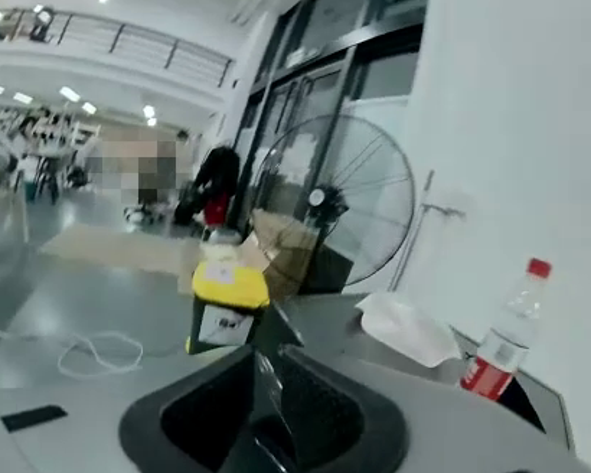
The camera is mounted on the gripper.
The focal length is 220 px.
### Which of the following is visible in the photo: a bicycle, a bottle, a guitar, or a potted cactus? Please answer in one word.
Bottle

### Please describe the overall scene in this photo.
The photo shows a spacious indoor area with a grey floor, pale walls and an upper level with a railing. A large round fan stands by dark-framed glass doors, near cardboard and a dark container with a yellow top. In the foreground, a dark gripper is visible along with a grey surface, a crumpled white item and a clear bottle with a red cap and label.

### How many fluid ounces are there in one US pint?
There are 16 US fluid ounces in one US pint.

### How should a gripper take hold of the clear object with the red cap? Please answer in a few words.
Gently around its middle, keeping it upright.

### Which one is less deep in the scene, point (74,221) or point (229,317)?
point (229,317)

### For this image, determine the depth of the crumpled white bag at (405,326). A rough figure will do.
0.4 m

